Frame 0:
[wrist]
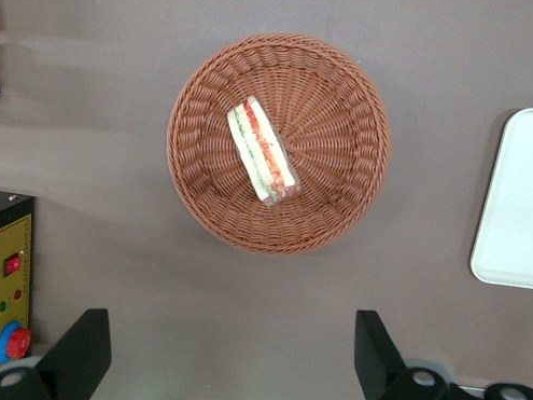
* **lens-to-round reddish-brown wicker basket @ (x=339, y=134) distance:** 0.583 meters
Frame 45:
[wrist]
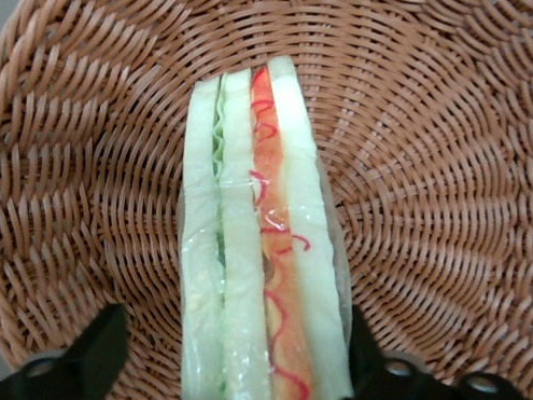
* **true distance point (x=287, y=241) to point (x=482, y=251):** 0.129 meters
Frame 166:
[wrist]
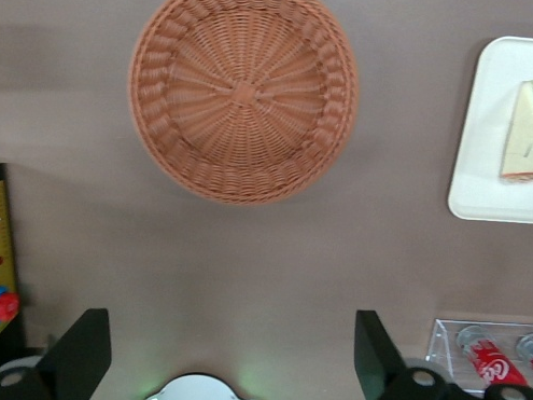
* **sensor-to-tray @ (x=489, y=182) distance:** 0.626 meters
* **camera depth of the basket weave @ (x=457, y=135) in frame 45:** 0.199 meters
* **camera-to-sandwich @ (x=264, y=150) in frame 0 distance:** 0.509 meters
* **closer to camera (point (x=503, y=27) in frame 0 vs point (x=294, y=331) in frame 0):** point (x=503, y=27) in frame 0
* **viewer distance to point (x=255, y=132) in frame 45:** 0.149 meters
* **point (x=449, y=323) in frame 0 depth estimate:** 0.670 meters
